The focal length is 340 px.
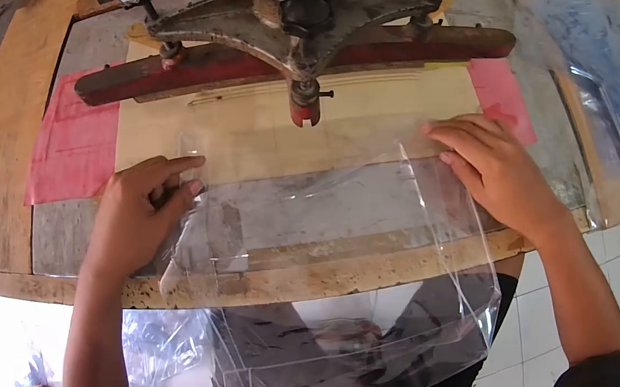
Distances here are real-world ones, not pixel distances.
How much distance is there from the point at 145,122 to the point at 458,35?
36.3 centimetres

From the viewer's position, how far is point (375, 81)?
0.385 m

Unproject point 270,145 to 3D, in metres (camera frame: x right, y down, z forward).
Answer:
(-0.042, -0.050, 0.359)

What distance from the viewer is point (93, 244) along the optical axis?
0.887ft

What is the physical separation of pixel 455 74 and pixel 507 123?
0.092 meters

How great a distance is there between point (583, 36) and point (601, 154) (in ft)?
0.727

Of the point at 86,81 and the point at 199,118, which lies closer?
the point at 86,81

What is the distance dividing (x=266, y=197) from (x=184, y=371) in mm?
1067

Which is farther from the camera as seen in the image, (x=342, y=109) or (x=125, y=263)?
(x=342, y=109)

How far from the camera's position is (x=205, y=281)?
12.89 inches

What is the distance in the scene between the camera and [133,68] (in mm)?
287

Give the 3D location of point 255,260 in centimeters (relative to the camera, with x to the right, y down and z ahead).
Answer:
(-5.4, 6.6, 33.2)

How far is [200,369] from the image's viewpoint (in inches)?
42.44

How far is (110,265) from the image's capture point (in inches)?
10.72

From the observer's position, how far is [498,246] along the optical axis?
340 millimetres

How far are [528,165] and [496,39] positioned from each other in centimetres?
14.8

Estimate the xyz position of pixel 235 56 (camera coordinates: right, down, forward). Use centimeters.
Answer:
(-7.4, -13.0, 30.5)

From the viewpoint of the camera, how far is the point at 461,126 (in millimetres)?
318

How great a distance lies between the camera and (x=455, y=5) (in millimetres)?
415

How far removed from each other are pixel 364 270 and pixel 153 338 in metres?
1.075
